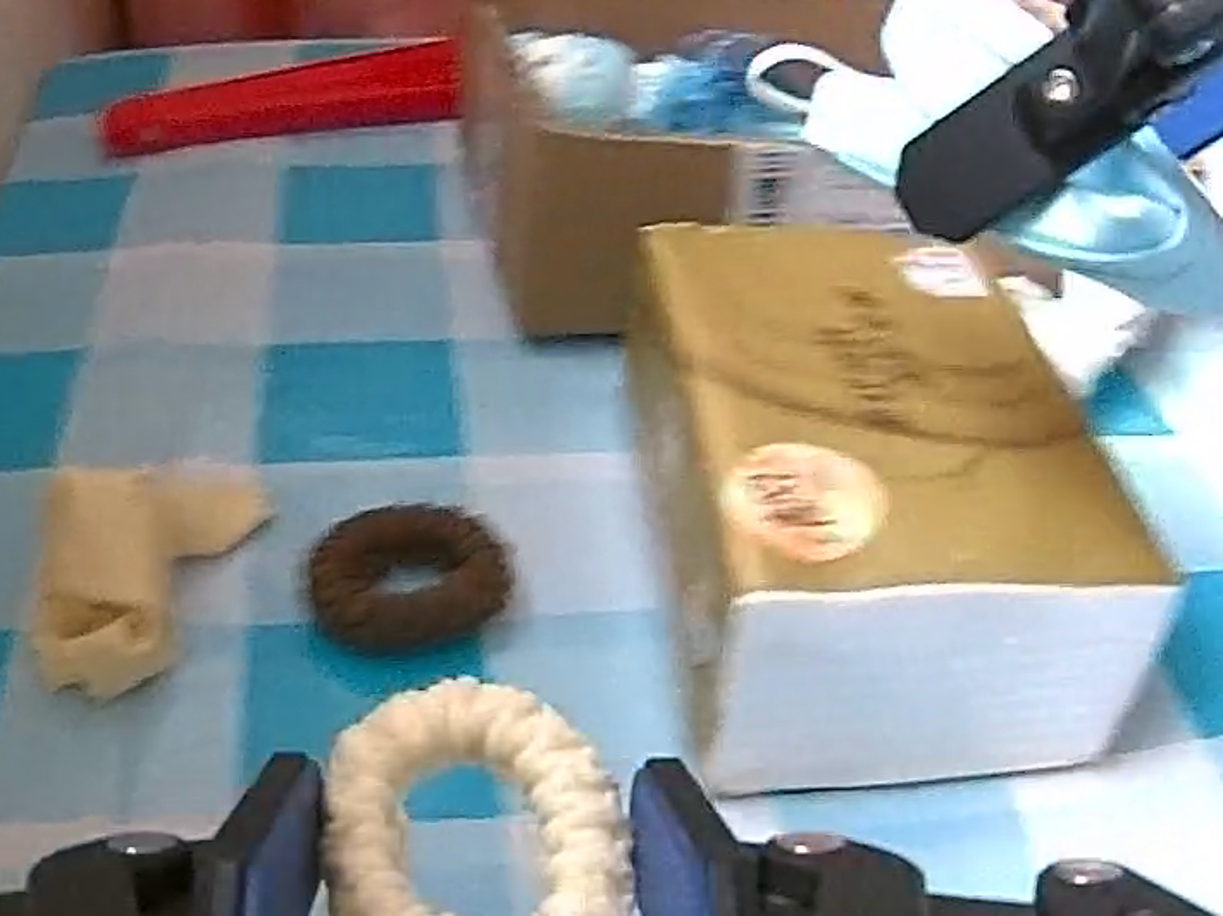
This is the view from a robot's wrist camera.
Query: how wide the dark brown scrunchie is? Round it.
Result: 0.05 metres.
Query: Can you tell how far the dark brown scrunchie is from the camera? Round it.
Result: 0.29 metres.
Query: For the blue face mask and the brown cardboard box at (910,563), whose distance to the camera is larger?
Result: The brown cardboard box.
